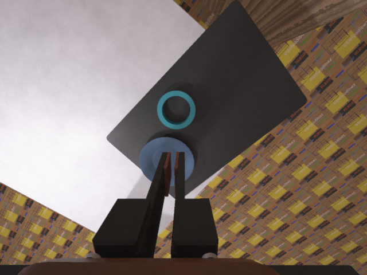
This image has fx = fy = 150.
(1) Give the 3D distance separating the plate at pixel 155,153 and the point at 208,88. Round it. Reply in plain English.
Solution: Best guess: 0.24 m.
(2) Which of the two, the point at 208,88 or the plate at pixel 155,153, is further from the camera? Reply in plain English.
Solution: the plate at pixel 155,153
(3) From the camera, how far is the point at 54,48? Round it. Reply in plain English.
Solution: The camera is 0.39 m from the point at 54,48.
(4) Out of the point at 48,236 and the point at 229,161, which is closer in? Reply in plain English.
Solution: The point at 229,161 is closer.
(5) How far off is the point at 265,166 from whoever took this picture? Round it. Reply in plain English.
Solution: It's about 1.33 m away.
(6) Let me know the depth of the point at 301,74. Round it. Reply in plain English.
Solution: The camera is 1.09 m from the point at 301,74.
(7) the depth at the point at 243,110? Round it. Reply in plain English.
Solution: That's 0.43 m.
